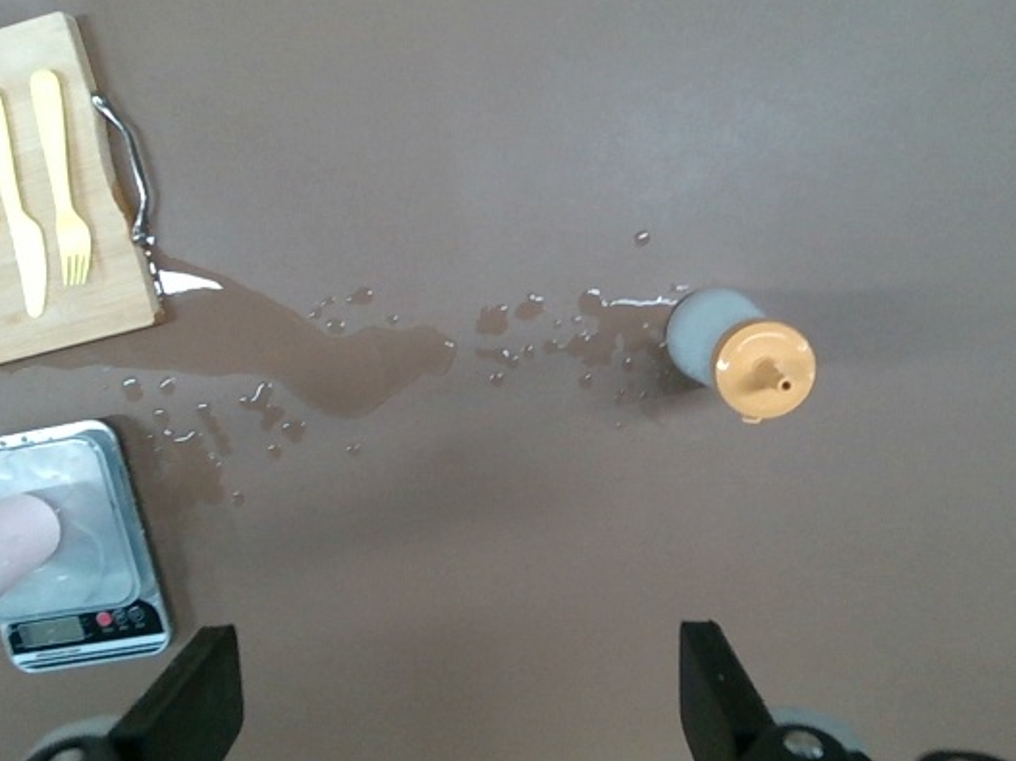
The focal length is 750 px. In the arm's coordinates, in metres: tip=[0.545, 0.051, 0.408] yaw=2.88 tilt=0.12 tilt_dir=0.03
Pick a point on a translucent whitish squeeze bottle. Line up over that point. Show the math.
Translucent whitish squeeze bottle: pixel (727, 347)
Spot straight below the gripper: (553, 358)
Gap right in the image ≈ 0.102 m
Gap up in the image ≈ 0.029 m
Image right, in the arm's axes = (cos(yaw), sin(yaw)) = (cos(2.88), sin(2.88)) = (-0.966, 0.259)
Image up, in the arm's axes = (-sin(yaw), cos(yaw)) = (-0.259, -0.966)
Move = gap right * image right + gap up * image up = 0.102 * (-0.966, 0.259) + 0.029 * (-0.259, -0.966) = (-0.106, -0.002) m
Goal = tip + move = (0.545, 0.051) + (-0.106, -0.002) = (0.439, 0.049) m
Length of the move = sqrt((-0.106)^2 + (-0.002)^2) = 0.106 m
Lined up before moving (within 0.02 m)? 0.106 >= 0.02, so no
